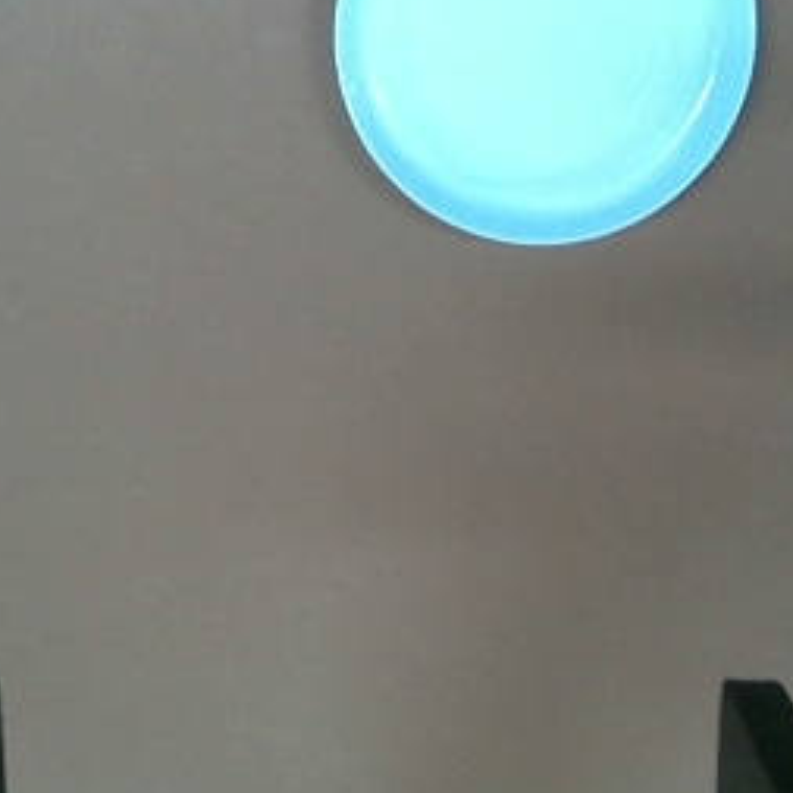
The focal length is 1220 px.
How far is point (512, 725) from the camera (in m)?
0.655
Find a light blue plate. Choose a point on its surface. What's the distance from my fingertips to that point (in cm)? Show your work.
Where the fingertips would meet: at (359, 748), depth ≈ 16.4 cm
Light blue plate: at (546, 10), depth ≈ 54.6 cm
Ahead = object depth - fingertip depth = 54.6 - 16.4 = 38.2 cm
Right of the fingertips ≈ 6.0 cm
Down from the fingertips ≈ -18.7 cm
Distance = √(ahead² + right² + down²) = √(38.2² + 6.0² + (-18.7)²) = 43.0 cm
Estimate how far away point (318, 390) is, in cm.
60.6
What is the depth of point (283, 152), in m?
0.574
